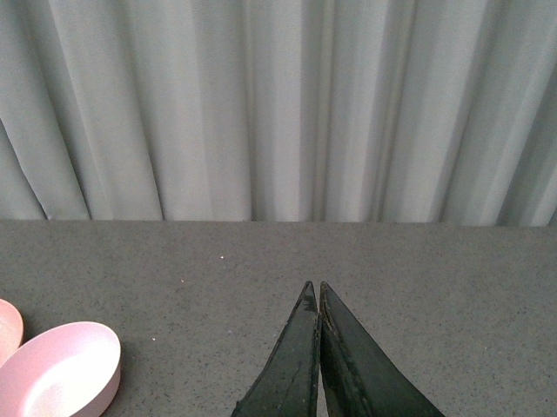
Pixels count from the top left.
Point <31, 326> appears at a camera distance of 0.459 metres.
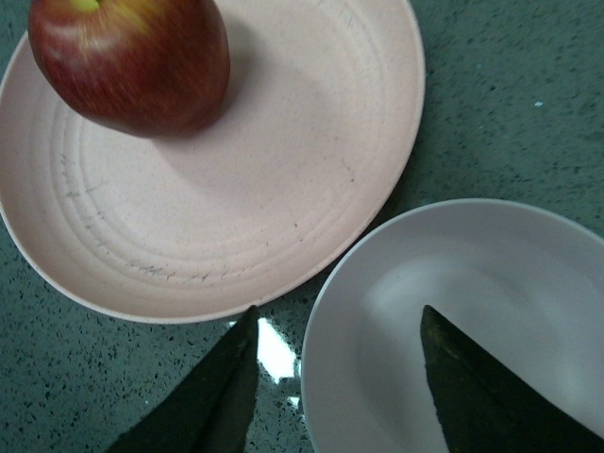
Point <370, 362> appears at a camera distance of 0.165 metres.
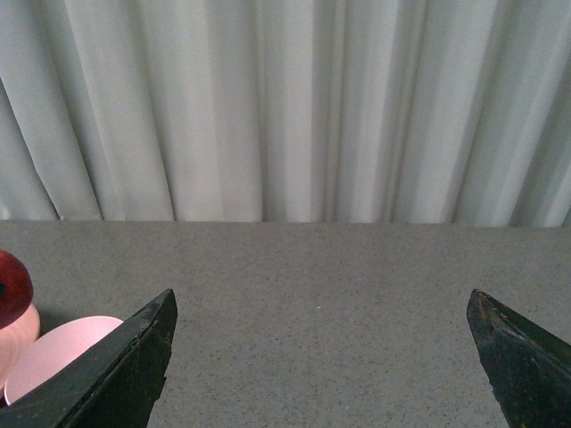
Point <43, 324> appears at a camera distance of 0.477 metres.
